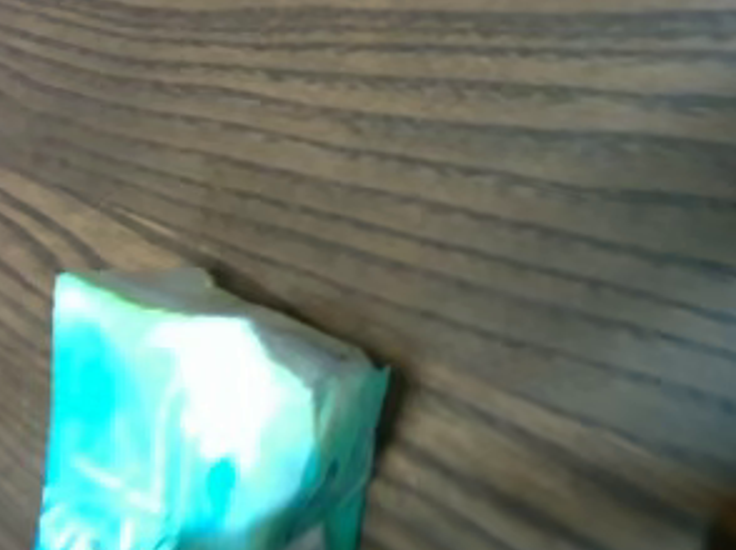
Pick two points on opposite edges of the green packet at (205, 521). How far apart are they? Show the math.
Physical size ≈ 4.5 cm
Endpoints: (44, 505), (355, 536)
Apparent size = √((355 - 44)² + (536 - 505)²) = 313 px
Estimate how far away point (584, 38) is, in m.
0.11
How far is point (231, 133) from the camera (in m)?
0.14
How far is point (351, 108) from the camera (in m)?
0.13
